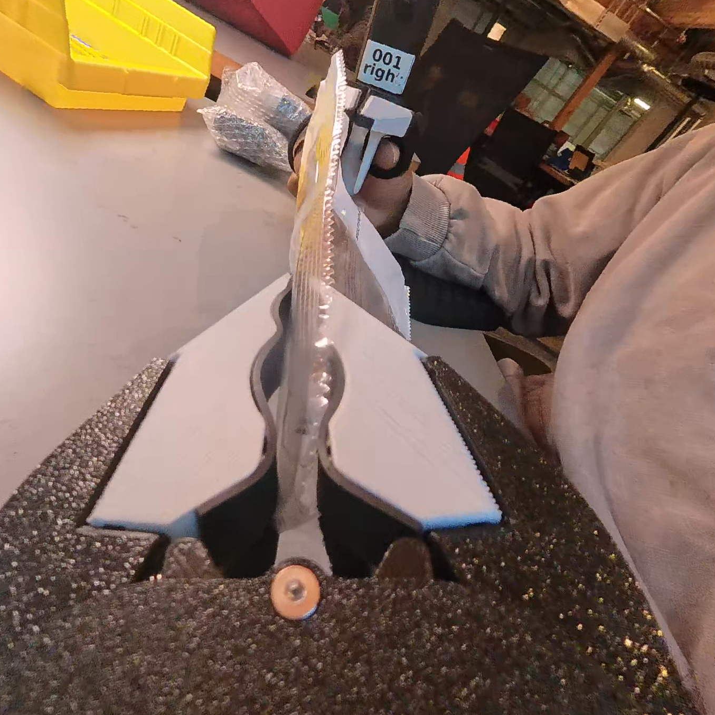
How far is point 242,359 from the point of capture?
0.307 feet

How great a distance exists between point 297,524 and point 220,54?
0.651 metres

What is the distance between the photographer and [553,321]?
1.593ft

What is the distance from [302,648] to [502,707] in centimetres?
2.1

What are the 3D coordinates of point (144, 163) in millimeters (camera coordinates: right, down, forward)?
(-194, -177, 352)

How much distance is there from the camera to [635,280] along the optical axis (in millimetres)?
346

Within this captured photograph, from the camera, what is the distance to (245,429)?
0.258 ft

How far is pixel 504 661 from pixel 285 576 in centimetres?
2.6

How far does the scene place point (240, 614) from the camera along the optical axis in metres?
0.051

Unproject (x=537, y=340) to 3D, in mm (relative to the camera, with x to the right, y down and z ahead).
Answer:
(229, -26, 584)

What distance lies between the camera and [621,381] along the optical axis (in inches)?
12.94

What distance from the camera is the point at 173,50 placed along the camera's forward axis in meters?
0.465

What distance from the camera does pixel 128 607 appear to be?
0.050 meters

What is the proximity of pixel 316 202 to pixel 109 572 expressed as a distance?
0.106m

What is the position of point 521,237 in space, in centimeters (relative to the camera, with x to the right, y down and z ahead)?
(16.5, -12.7, 45.1)

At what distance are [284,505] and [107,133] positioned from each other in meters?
0.401

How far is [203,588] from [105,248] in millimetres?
263

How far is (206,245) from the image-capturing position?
31.4 cm
